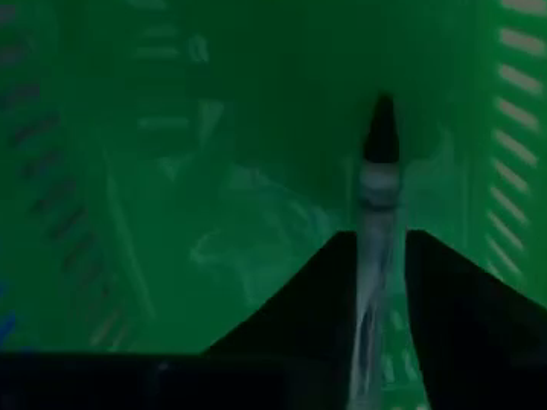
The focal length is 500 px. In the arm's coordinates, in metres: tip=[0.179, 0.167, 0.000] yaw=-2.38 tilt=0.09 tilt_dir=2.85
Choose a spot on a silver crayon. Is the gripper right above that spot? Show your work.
Silver crayon: at (377, 212)
Going straight down, the gripper lands at: (384, 241)
Offset right in the image ≈ -0.002 m
Offset up in the image ≈ 0.007 m
Image right, in the arm's axes = (cos(yaw), sin(yaw)) = (cos(-2.38), sin(-2.38)) = (-0.724, -0.690)
Image up, in the arm's axes = (-sin(yaw), cos(yaw)) = (0.690, -0.724)
Move = offset right * image right + offset up * image up = -0.002 * (-0.724, -0.690) + 0.007 * (0.690, -0.724) = (0.006, -0.004) m
Target = tip + move = (0.179, 0.167) + (0.006, -0.004) = (0.185, 0.163) m
Distance to move = sqrt(0.006^2 + (-0.004)^2) = 0.007 m
Lined up (within 0.02 m)? 0.007 < 0.02, so yes
